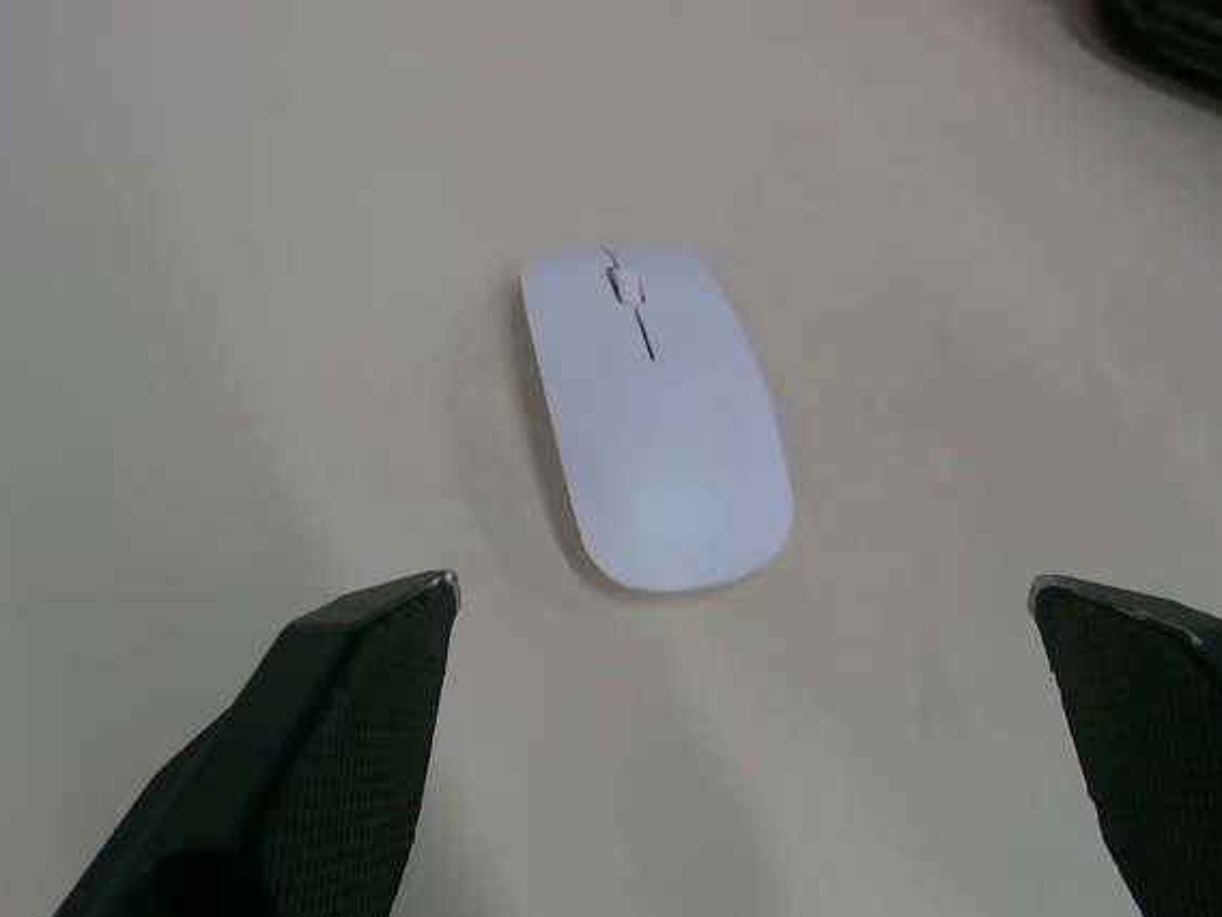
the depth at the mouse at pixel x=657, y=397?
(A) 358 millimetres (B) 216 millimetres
B
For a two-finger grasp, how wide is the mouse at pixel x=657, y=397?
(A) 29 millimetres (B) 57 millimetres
B
